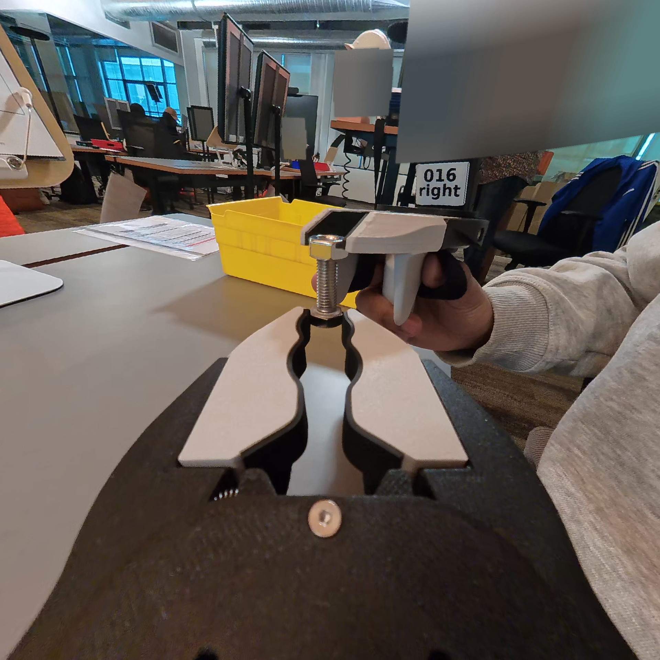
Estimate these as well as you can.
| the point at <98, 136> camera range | 4.067 m |
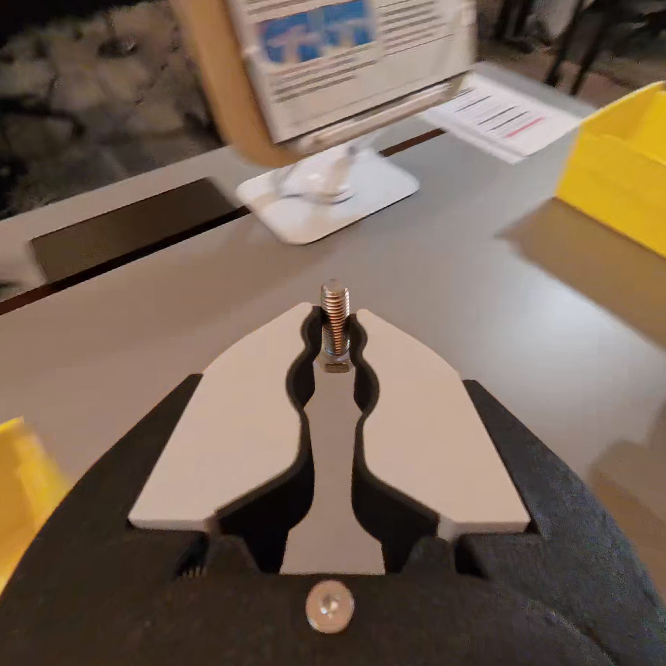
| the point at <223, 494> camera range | 0.068 m |
